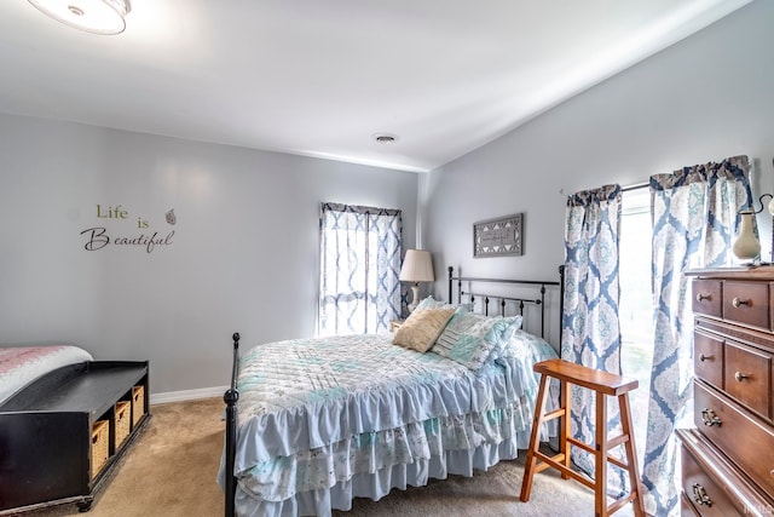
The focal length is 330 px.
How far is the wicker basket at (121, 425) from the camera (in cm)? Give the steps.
Edges: (119, 401), (119, 447)
True span ~ 32.6 cm
Span in the image = 447 - 401 = 46 px
Distance = focal length * true span / span in the image = 330 * 32.6 / 46 = 233.9 cm
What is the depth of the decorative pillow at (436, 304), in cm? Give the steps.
Edges: (411, 311), (456, 308)
True span ~ 41.1 cm
Span in the image = sqrt((456 - 411)**2 + (311 - 308)**2) = 45 px
Distance = focal length * true span / span in the image = 330 * 41.1 / 45 = 301.4 cm
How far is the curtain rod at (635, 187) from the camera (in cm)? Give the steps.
Edges: (621, 189), (649, 184)
True span ~ 16.7 cm
Span in the image = sqrt((649 - 621)**2 + (189 - 184)**2) = 28 px
Distance = focal length * true span / span in the image = 330 * 16.7 / 28 = 196.8 cm
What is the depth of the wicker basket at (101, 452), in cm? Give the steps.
Edges: (98, 421), (97, 475)
True span ~ 33.1 cm
Span in the image = sqrt((98 - 97)**2 + (475 - 421)**2) = 54 px
Distance = focal length * true span / span in the image = 330 * 33.1 / 54 = 202.3 cm
